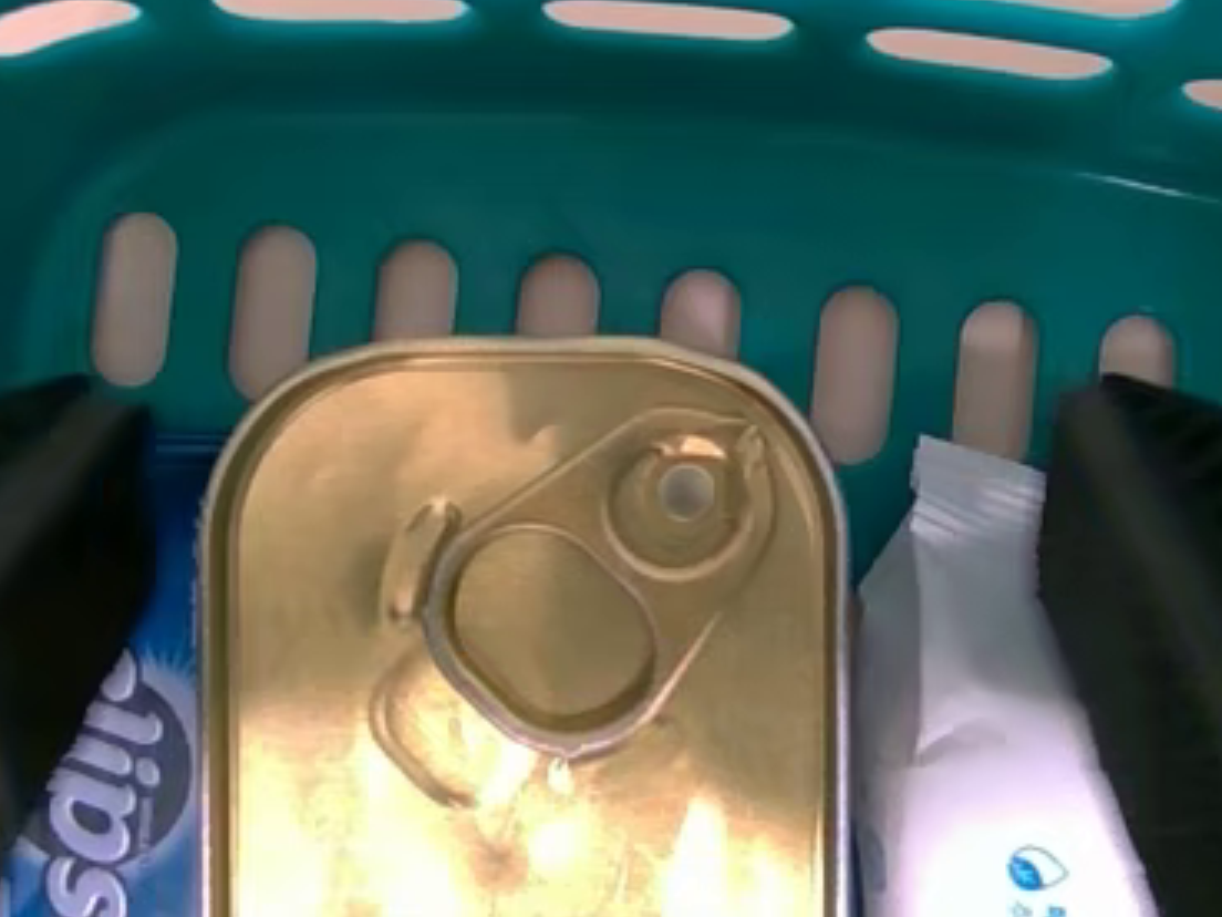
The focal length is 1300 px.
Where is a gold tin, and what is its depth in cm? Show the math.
Position in the image: (532, 852)
Edge pixels: (204, 727), (845, 727)
Apparent span = 845 − 204 = 641 px
Real span ≈ 5.7 cm
Distance = focal length × real span / apparent span = 1300 × 5.7 / 641 = 11.6 cm
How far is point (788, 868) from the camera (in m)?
0.116
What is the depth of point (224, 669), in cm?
11.5
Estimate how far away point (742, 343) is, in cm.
16.6
